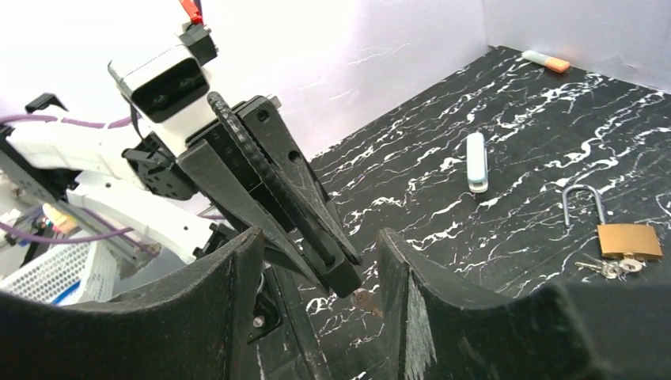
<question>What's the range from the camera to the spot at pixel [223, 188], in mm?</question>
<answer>213 millimetres</answer>
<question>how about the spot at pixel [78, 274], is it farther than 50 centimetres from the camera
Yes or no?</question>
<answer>Yes</answer>
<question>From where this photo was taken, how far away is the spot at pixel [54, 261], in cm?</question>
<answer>73.9 centimetres</answer>
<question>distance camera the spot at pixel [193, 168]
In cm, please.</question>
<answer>20.7 centimetres</answer>
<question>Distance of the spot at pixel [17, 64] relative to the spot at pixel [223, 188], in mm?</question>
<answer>625 millimetres</answer>
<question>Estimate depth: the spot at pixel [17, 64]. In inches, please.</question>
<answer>22.5 inches</answer>
